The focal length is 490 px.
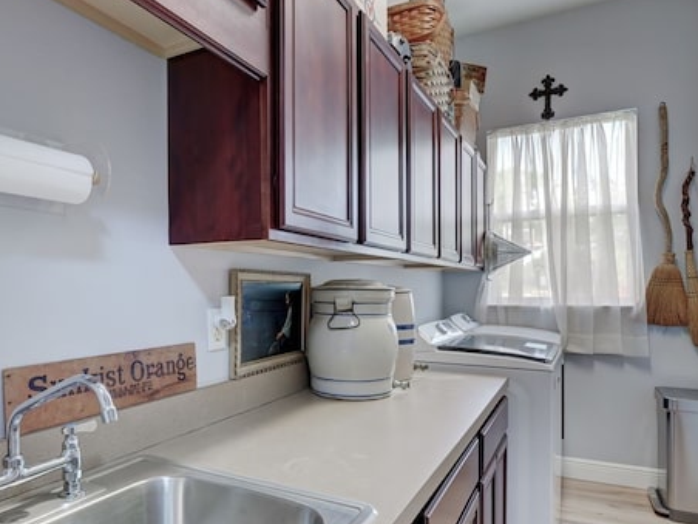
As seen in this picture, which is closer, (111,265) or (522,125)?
(111,265)

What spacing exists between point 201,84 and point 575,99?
2.95m

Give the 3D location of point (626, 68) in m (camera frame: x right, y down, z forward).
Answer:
(1.72, -1.20, 3.28)

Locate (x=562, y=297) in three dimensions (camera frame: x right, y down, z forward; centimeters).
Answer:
(135, 23, 324)

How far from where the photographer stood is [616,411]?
3195 mm

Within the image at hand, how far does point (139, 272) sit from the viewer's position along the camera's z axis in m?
1.09

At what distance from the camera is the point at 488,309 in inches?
136

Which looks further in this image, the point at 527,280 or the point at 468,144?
the point at 527,280

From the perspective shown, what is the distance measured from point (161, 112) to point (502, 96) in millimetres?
2923

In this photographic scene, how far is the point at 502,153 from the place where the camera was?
3.46m

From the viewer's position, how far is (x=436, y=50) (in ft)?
6.93

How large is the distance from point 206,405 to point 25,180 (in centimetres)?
71

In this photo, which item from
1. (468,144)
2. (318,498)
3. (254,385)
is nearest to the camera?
(318,498)

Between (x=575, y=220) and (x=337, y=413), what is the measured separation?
243 centimetres

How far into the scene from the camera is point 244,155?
106 centimetres

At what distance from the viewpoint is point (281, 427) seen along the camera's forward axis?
50.3 inches

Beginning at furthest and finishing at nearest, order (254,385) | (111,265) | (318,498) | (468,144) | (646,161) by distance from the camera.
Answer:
(646,161) → (468,144) → (254,385) → (111,265) → (318,498)

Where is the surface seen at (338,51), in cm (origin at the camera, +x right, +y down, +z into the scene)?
(-3, -56, 134)

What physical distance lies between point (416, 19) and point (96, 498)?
6.55ft

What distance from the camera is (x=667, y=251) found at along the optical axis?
10.1 feet

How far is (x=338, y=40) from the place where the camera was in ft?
4.39

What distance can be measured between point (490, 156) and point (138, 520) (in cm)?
319

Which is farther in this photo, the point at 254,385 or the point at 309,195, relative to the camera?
the point at 254,385
